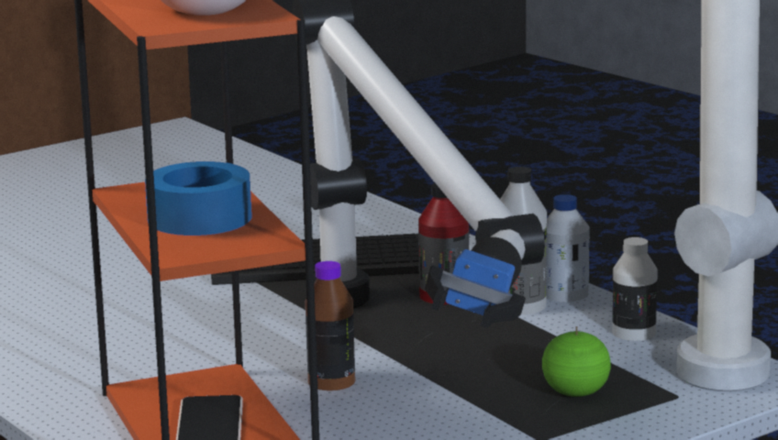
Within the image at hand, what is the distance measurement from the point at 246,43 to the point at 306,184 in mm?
4313

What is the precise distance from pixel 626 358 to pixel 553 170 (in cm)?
344.7

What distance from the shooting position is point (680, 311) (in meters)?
4.934

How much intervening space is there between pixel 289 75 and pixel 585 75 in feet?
3.417

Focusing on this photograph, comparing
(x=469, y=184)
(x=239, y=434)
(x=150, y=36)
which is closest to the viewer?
(x=150, y=36)

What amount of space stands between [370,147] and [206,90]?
0.548m

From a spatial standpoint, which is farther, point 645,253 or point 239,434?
point 645,253

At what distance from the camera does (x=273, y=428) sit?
7.753ft

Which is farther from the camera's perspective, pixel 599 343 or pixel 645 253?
pixel 645 253

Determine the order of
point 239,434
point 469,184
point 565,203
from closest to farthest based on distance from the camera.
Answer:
point 239,434, point 469,184, point 565,203

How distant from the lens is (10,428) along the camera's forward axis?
7.988 feet

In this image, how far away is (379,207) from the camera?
314.0 cm

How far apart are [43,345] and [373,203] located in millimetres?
683

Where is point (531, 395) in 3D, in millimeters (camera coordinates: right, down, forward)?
(168, 207, 2468)

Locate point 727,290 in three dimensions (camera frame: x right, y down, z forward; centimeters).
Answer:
(39.6, 8.2, 244.6)

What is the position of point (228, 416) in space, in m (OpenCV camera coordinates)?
(-0.182, 0.223, 2.377)

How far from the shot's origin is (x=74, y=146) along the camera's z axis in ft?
11.409

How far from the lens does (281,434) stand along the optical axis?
2346 millimetres

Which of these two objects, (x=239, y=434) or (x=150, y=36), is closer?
(x=150, y=36)

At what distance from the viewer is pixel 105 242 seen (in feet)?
9.898

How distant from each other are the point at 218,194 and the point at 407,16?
467.6 centimetres

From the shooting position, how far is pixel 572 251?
8.961 feet

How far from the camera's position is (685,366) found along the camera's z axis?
248.4cm
